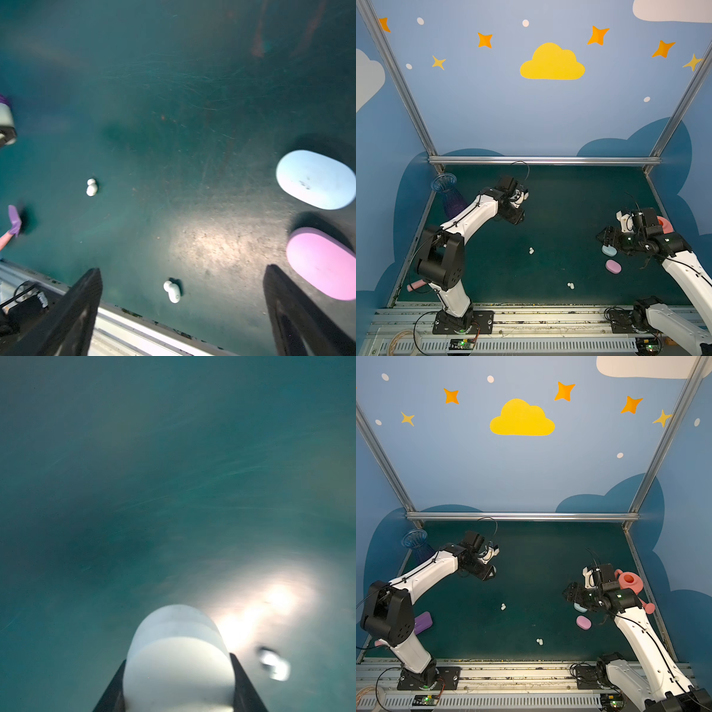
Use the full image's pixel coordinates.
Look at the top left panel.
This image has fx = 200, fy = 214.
> I'm trying to aim at the light blue case near x=316, y=179 — tell me the sideways and up/down shift.
(1) left: 11.3 cm / up: 0.5 cm
(2) right: 11.3 cm / up: 0.5 cm
(2)
> The pink case near x=327, y=267, relative to the gripper: left side or right side?
(1) right
(2) left
(1)
> Measured only along the gripper's pointing direction, how far away from the fingertips is the light blue case near x=316, y=179?
(1) 8.3 cm
(2) 2.0 cm
(3) 4.0 cm
(4) 17.1 cm
(1)
